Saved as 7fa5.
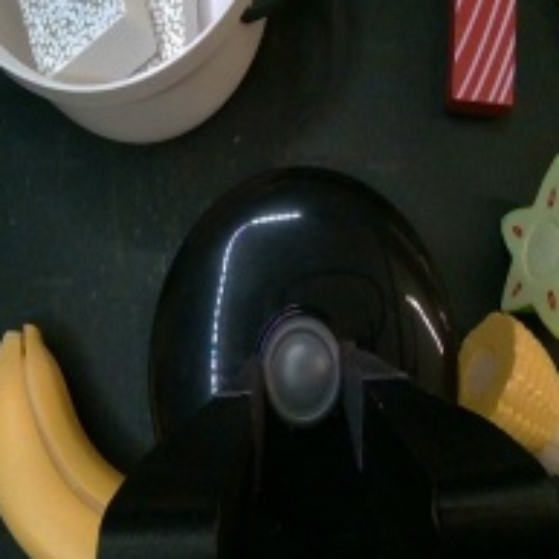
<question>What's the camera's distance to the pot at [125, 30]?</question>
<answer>15cm</answer>
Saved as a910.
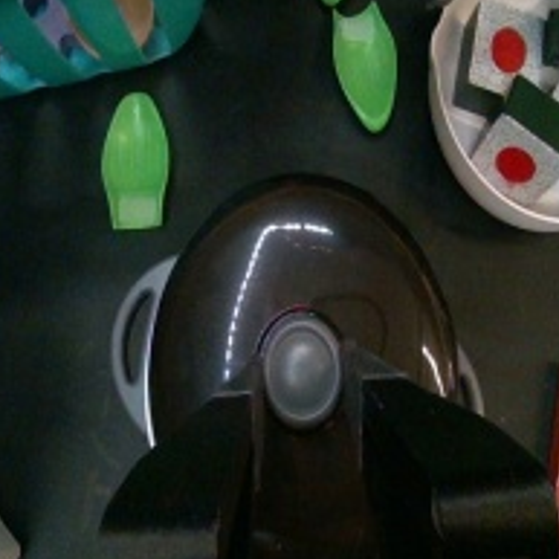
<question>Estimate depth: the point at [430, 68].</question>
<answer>23cm</answer>
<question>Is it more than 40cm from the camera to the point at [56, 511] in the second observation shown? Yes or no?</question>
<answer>no</answer>
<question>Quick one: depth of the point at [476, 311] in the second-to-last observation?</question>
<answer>18cm</answer>
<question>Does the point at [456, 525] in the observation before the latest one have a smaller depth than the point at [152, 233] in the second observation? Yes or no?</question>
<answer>yes</answer>
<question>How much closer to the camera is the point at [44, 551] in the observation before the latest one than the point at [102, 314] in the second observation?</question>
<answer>7cm</answer>
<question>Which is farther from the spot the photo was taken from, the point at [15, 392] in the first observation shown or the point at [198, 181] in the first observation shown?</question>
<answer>the point at [198, 181] in the first observation shown</answer>
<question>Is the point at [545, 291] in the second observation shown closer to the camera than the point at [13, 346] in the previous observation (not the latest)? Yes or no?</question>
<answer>no</answer>
